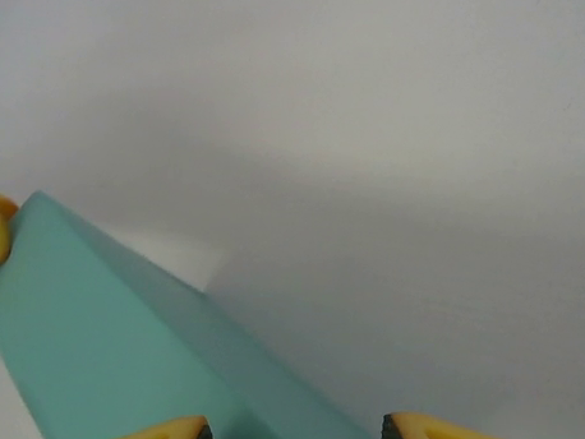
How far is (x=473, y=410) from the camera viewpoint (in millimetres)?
163

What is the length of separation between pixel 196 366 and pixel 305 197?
5.29 inches

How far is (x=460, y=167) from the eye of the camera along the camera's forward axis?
0.194 metres

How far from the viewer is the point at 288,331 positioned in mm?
218

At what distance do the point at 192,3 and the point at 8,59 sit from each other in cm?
31.7

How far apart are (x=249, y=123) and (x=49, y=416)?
0.186 meters

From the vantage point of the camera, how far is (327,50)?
0.846 feet

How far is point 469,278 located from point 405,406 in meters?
0.052

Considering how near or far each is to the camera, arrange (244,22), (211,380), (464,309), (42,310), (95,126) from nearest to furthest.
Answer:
(211,380) < (42,310) < (464,309) < (244,22) < (95,126)

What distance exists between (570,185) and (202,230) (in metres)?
0.178

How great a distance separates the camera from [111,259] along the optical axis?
15.1 cm

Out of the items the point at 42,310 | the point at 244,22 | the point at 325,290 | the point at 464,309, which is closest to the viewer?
the point at 42,310

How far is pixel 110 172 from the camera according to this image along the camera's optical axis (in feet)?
1.152

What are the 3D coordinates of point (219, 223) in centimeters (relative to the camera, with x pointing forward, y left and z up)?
(26.7, 3.9, -0.3)

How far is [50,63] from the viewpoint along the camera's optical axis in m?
0.477

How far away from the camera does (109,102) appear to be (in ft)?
1.257

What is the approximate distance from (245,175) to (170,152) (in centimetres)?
7.3

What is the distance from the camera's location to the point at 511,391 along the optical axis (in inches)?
6.21

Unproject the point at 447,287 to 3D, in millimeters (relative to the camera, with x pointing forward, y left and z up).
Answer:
(181, -57, -25)

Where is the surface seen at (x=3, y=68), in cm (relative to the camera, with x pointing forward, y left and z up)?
(55.9, 32.0, 16.7)

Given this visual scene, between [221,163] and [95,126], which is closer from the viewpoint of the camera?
[221,163]

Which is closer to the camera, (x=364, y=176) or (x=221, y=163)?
(x=364, y=176)

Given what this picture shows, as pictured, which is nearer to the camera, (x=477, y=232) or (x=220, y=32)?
(x=477, y=232)
